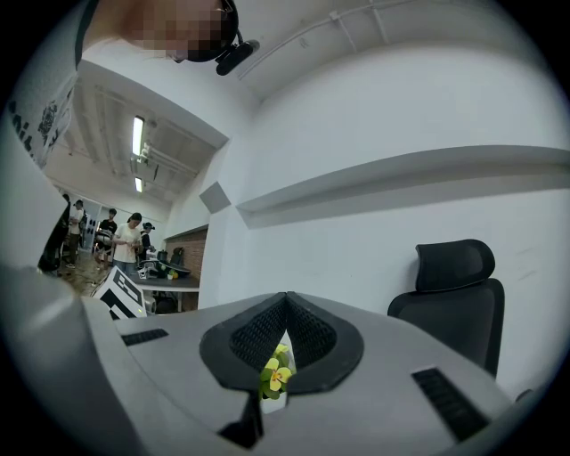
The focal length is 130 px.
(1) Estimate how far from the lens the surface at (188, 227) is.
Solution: approximately 76.4 inches
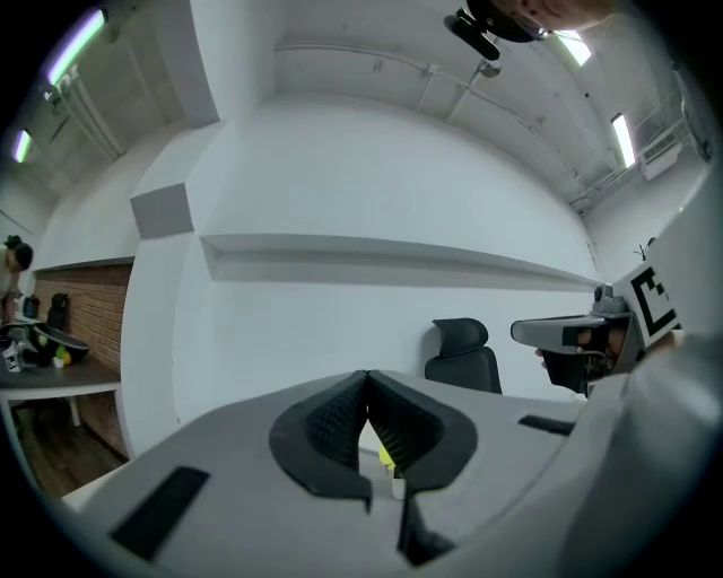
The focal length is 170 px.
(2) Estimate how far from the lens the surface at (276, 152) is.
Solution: approximately 29.0 inches
